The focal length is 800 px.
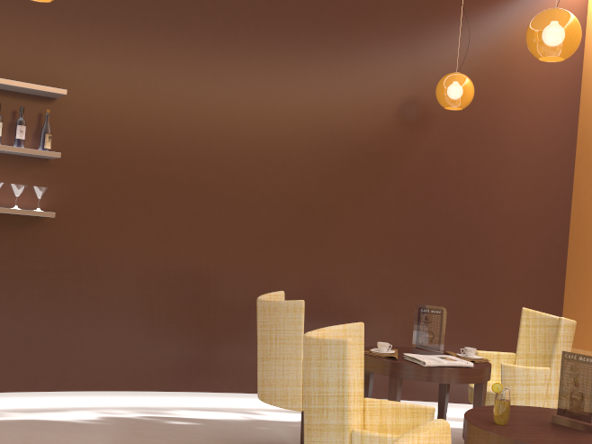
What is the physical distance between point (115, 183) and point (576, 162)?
391cm

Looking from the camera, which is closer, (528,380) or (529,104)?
(528,380)

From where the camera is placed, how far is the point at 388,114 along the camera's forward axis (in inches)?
265

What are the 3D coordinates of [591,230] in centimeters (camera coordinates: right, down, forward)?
(243, 7, 654)

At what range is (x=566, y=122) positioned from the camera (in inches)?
274

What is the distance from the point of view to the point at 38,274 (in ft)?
19.0

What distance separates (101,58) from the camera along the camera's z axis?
236 inches

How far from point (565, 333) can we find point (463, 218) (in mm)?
1762

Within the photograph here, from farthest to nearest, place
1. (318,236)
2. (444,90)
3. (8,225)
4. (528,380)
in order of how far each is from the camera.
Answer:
(318,236)
(444,90)
(8,225)
(528,380)

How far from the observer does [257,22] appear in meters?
6.45

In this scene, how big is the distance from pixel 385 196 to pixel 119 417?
2.77m

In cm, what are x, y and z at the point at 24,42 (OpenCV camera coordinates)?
(-194, -128, 571)

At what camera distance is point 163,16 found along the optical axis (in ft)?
20.3

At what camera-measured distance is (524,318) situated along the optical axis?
19.4 feet

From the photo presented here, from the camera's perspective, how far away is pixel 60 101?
585cm

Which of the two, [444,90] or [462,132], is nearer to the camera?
[444,90]

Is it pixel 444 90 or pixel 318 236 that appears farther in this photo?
pixel 318 236

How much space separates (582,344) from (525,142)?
1.77 metres

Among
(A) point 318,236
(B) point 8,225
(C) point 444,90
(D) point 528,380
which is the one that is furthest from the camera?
(A) point 318,236

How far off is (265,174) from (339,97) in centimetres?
90

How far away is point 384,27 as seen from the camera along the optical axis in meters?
6.72

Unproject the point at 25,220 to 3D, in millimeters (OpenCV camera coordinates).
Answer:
(-1944, -13, 5746)

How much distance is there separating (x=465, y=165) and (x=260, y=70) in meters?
1.93
